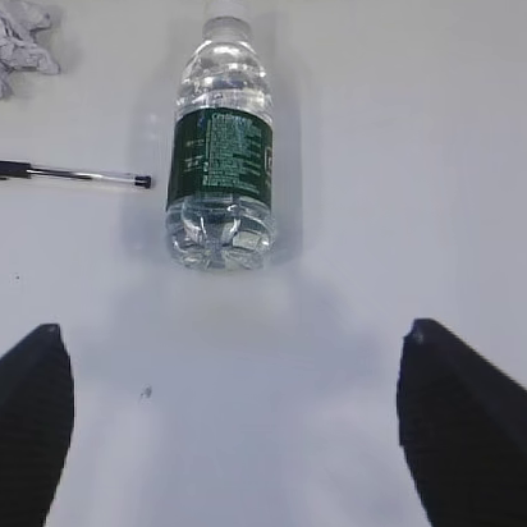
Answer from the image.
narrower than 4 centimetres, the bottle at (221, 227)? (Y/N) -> N
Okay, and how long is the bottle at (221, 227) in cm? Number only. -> 17.4
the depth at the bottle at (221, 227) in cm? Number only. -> 33.4
